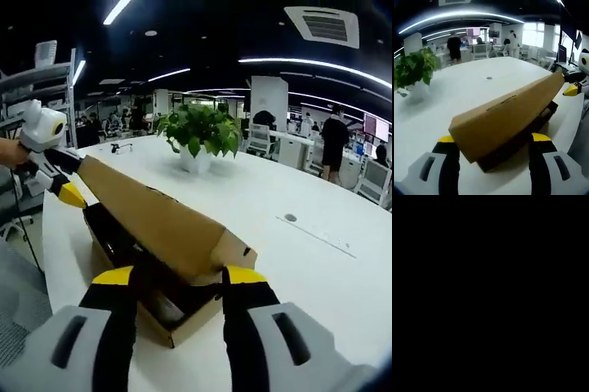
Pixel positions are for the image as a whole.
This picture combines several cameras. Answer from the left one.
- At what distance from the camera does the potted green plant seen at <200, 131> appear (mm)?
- In this image, the depth of the potted green plant seen at <200, 131> is roughly 623 millimeters.
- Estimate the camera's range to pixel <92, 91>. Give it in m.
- From where the picture was taken, pixel <92, 91> is about 4.731 meters away.
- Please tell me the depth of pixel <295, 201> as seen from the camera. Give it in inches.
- From the lens, pixel <295, 201> is about 21.7 inches away.
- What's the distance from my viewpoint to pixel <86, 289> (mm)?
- The distance from the camera to pixel <86, 289> is 224 millimeters.
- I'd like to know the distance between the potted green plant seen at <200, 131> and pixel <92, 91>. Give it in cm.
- The straight-line distance between the potted green plant seen at <200, 131> and pixel <92, 91> is 671.5 centimeters.
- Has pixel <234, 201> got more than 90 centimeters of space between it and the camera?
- no
